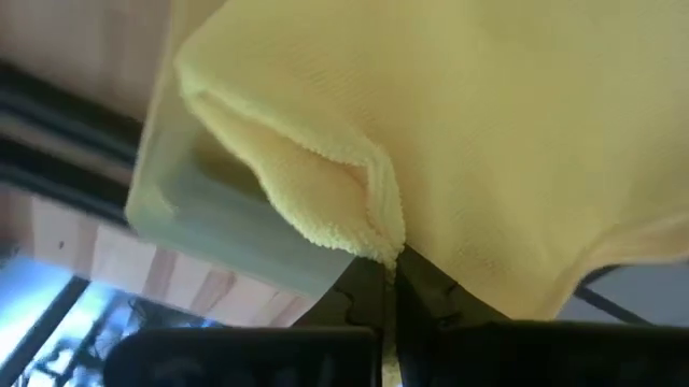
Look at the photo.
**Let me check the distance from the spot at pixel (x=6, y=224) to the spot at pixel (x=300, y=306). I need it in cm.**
23.6 cm

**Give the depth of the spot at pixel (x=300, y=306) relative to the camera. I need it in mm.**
314 mm

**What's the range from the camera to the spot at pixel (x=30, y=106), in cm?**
17.9 cm

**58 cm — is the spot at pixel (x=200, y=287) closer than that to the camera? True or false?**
true

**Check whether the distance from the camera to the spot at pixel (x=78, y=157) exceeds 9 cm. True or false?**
true

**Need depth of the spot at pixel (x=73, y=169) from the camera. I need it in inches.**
8.1 in

